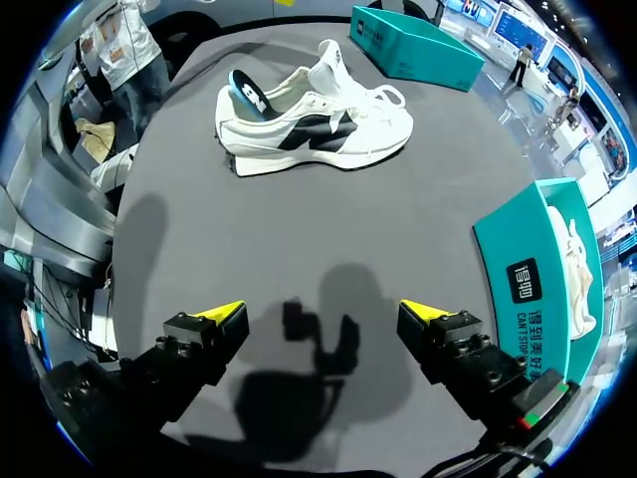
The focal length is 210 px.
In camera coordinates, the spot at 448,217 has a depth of 27.8 centimetres.
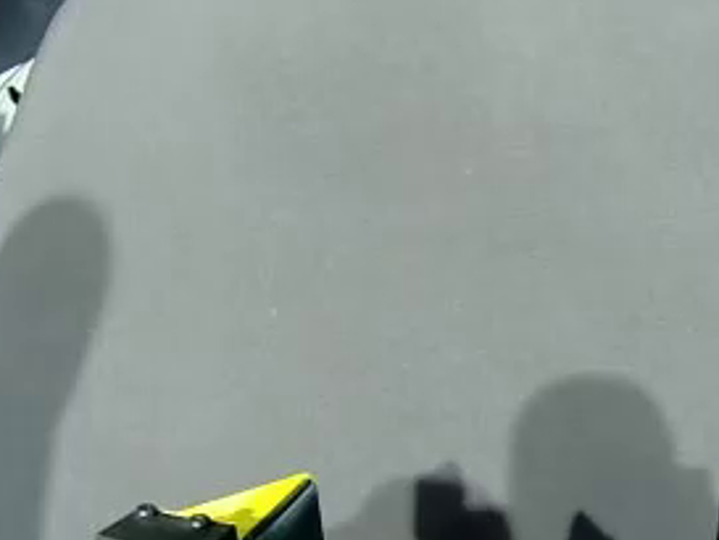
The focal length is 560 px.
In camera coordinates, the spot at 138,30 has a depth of 40.1 centimetres.
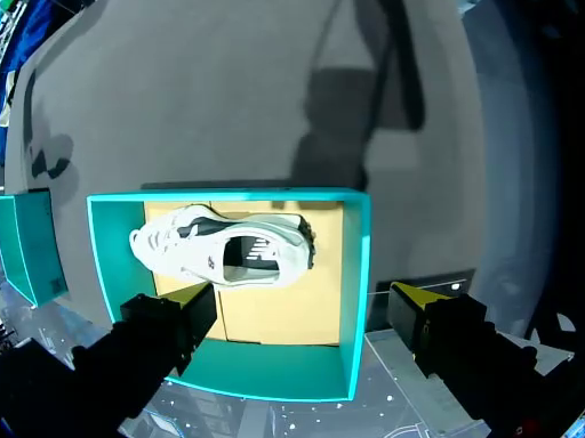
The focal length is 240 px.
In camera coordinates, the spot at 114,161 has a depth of 38.4 centimetres.
